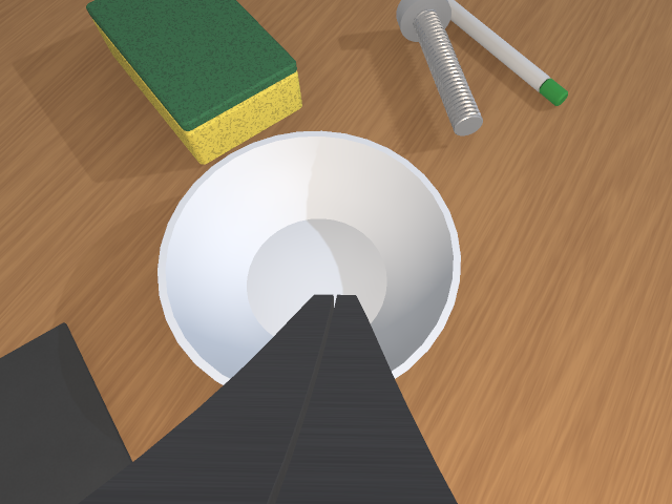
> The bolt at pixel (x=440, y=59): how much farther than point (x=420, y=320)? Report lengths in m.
With point (x=420, y=320) set to zero depth, the bolt at pixel (x=440, y=59) sits at 0.060 m.
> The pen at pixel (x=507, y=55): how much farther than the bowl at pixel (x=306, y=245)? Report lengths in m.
With the bowl at pixel (x=306, y=245) set to zero depth, the pen at pixel (x=507, y=55) sits at 0.041 m.
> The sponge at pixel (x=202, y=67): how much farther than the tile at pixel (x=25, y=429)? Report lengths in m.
With the tile at pixel (x=25, y=429) set to zero depth, the sponge at pixel (x=202, y=67) sits at 0.037 m.
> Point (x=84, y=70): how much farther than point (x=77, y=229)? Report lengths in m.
With point (x=77, y=229) set to zero depth, point (x=84, y=70) sits at 0.043 m.
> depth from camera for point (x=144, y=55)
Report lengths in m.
Point (x=144, y=55) has a depth from the camera of 0.252 m.
